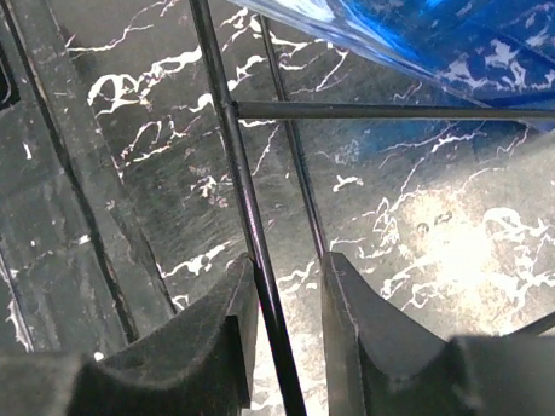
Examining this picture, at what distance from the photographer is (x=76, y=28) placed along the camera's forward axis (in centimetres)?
37.5

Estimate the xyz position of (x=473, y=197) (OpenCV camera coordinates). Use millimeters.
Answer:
(119, -6, 314)

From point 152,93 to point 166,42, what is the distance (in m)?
0.04

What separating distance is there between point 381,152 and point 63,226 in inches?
8.64

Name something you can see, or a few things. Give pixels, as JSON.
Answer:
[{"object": "cross rod", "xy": [415, 113]}]

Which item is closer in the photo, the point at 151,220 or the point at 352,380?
the point at 352,380

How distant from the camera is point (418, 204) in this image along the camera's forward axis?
31.9 centimetres

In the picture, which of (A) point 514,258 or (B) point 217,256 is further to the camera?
(B) point 217,256

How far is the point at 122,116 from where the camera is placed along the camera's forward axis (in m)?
0.36

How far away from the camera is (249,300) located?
12.5 centimetres

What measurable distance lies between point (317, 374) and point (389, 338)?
249 millimetres

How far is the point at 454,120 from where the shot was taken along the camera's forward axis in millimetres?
320

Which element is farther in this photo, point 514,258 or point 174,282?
point 174,282

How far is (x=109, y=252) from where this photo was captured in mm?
359

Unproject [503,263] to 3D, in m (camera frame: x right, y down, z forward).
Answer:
(0.134, 0.033, 0.306)

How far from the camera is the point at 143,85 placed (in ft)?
1.18

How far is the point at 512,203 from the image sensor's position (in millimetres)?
309

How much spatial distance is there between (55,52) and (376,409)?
384 millimetres
